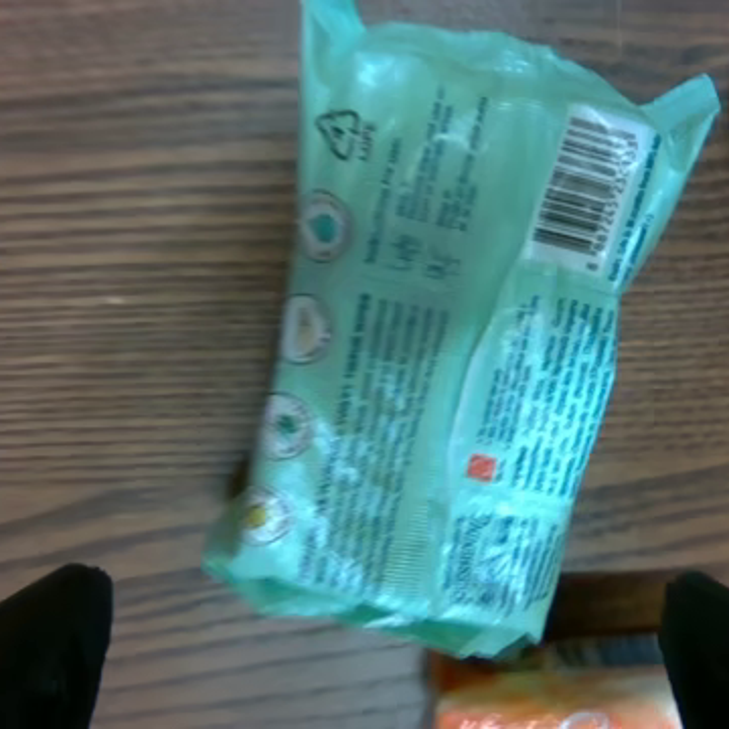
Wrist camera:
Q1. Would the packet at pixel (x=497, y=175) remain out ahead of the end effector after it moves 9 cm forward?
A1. No

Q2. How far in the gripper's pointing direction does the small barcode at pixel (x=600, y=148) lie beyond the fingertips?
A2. 5.6 cm in the pointing direction.

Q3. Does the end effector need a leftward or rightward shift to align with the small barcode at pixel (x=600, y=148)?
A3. Right.

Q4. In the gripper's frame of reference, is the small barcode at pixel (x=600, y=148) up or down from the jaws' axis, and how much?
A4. The up/down move of the end effector in its own frame that lines it up with the small barcode at pixel (x=600, y=148) is 5.7 cm up.

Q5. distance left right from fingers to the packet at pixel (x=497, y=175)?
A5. Roughly 2.0 cm right for the packet at pixel (x=497, y=175).

